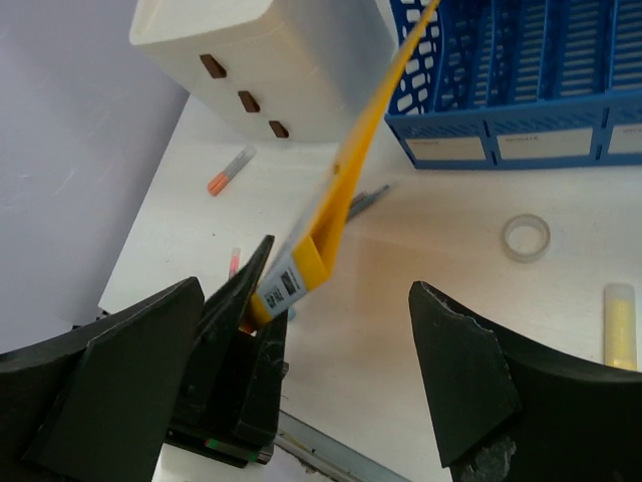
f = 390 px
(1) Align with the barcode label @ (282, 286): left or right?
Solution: Left.
